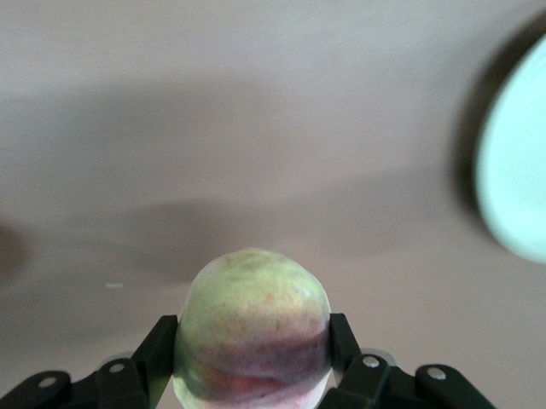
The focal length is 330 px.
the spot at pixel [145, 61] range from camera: 22.8 cm
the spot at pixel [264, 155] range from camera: 25.9 cm
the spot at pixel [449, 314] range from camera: 33.4 cm
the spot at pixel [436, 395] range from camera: 9.2 cm
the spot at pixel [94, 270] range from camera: 28.5 cm
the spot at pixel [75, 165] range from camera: 25.1 cm
